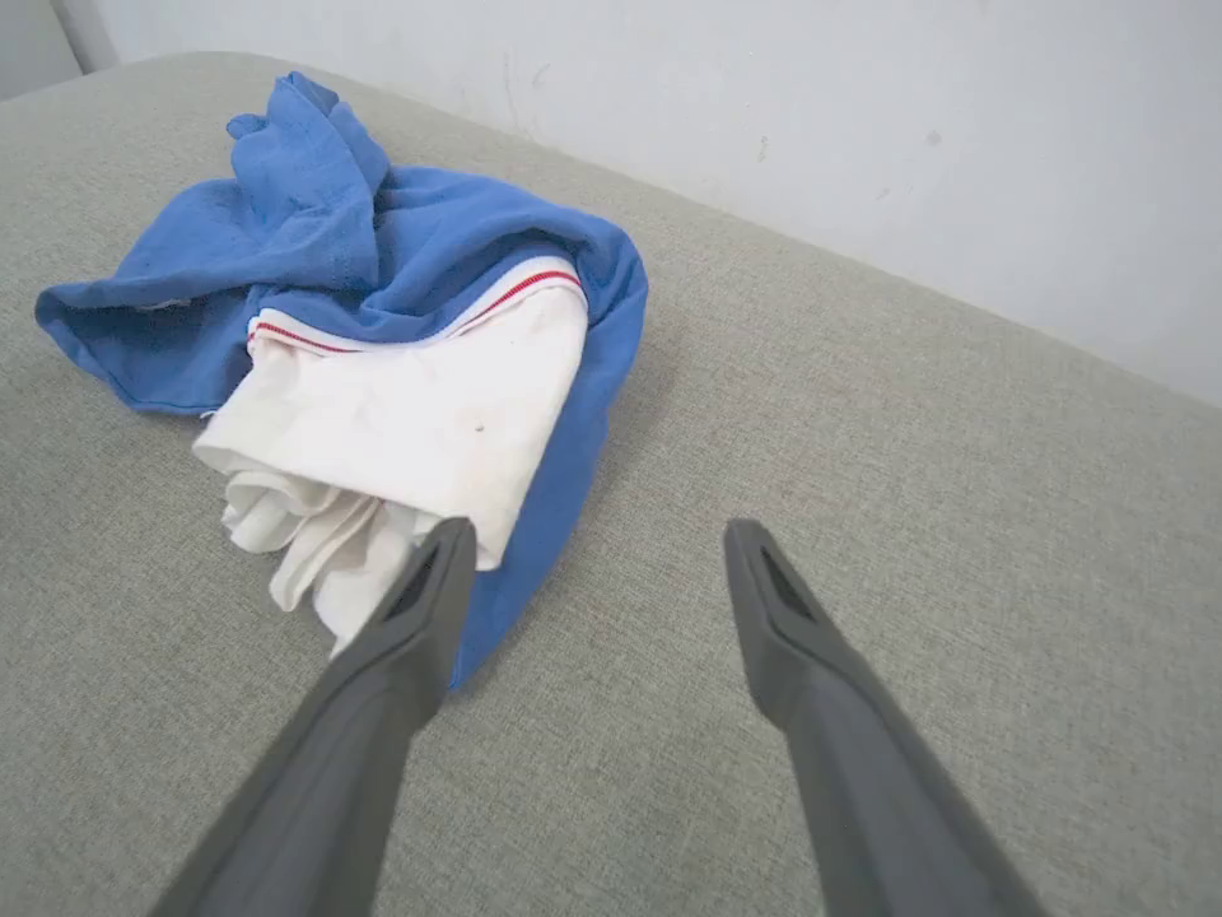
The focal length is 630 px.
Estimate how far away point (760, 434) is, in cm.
26.0
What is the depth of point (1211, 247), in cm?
41.3
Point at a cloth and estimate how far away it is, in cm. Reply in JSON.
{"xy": [372, 441], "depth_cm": 18.4}
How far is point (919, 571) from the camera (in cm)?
22.6
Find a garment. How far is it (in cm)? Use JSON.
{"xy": [344, 240], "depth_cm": 24.7}
